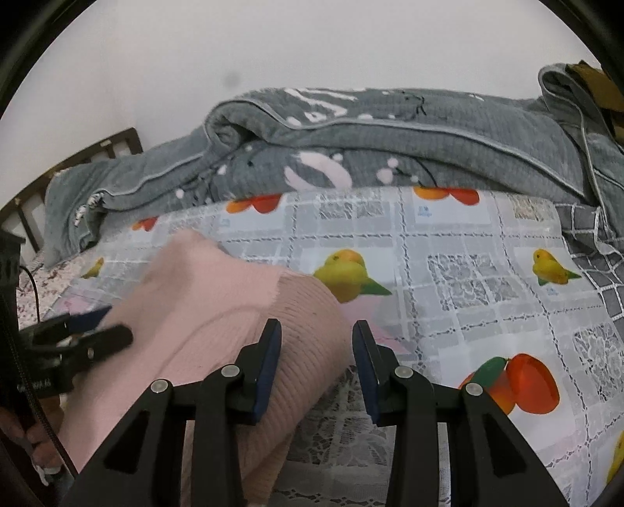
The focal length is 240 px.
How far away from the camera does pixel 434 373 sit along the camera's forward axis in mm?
133

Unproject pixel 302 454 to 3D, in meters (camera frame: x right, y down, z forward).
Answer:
(-0.008, 0.108, 0.107)

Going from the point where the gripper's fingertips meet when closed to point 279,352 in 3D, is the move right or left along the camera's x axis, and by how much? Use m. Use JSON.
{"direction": "left", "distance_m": 0.018}

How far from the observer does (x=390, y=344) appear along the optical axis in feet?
0.538

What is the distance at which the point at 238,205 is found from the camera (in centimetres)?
30.4

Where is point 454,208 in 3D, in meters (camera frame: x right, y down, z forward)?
(0.153, -0.064, 0.231)

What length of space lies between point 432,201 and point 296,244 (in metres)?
0.160

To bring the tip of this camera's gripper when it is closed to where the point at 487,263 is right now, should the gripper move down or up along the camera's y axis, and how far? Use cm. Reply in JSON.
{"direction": "up", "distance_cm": 3.9}

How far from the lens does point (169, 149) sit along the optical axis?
1.448 ft

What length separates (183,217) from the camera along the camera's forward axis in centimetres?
33.1

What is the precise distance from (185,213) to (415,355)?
36.3 cm

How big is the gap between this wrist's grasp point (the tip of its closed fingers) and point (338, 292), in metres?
0.090

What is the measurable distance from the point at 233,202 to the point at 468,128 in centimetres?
33.8

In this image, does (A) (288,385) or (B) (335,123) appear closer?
(A) (288,385)

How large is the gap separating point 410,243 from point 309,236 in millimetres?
109

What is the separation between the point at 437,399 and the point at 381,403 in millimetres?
21

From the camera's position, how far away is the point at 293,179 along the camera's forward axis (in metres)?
0.320

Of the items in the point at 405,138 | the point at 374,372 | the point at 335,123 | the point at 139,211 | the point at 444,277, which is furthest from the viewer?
the point at 139,211

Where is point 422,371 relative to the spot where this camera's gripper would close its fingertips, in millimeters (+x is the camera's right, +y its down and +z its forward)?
(68, 33, 8)

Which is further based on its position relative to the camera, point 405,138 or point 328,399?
point 405,138

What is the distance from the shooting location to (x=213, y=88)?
618mm

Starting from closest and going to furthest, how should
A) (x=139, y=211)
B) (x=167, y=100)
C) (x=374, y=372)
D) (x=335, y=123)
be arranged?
(x=374, y=372) < (x=335, y=123) < (x=139, y=211) < (x=167, y=100)

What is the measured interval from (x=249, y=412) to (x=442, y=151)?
0.320m

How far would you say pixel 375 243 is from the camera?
0.805 ft

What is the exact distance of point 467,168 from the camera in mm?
247

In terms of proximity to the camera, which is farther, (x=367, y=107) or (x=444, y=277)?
(x=367, y=107)

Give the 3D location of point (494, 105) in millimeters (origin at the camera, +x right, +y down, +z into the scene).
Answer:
(310, -282, 262)
